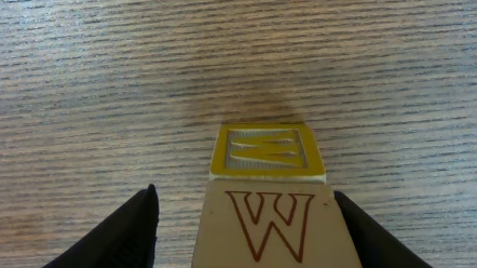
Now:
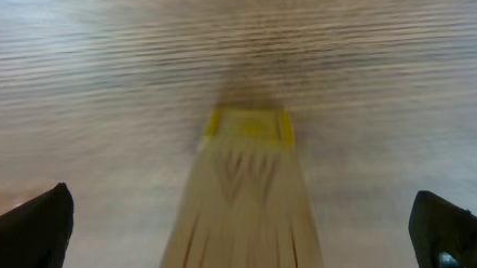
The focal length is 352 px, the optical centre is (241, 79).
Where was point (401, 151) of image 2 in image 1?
[464, 173]
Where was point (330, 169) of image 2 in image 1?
[380, 193]
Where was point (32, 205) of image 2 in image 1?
on the gripper
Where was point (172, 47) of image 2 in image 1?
[194, 51]
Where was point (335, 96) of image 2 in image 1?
[390, 110]
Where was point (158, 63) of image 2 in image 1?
[176, 71]
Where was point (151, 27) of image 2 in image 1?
[168, 27]
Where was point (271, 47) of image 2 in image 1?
[316, 51]
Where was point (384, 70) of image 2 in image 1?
[451, 79]
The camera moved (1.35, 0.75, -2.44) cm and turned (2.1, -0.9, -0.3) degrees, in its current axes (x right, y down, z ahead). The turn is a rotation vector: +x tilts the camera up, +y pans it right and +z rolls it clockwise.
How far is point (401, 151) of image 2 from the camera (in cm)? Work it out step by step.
Match in image 1: (464, 173)
Lens distortion: small
With the camera's turn undone = (464, 173) rotated by (-2.1, 0.9, 0.3) degrees = (474, 189)
Disparity in x = 474 - 401 = 73 px
Pixels from centre = 474 - 241 = 233 px
Depth = (focal length * move right - pixels from centre * move ahead) / disparity = (352 * 1.35 - 233 * (-2.44)) / 73 = (475.2 - (-568.52)) / 73 = 1043.72 / 73 = 14.3 cm
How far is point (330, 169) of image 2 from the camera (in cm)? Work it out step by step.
Match in image 1: (380, 193)
Lens distortion: small
With the camera's turn undone = (380, 193) rotated by (-2.1, 0.9, 0.3) degrees = (388, 209)
Disparity in x = 388 - 330 = 58 px
Pixels from centre = 388 - 241 = 147 px
Depth = (focal length * move right - pixels from centre * move ahead) / disparity = (352 * 1.35 - 147 * (-2.44)) / 58 = (475.2 - (-358.68)) / 58 = 833.88 / 58 = 14.4 cm
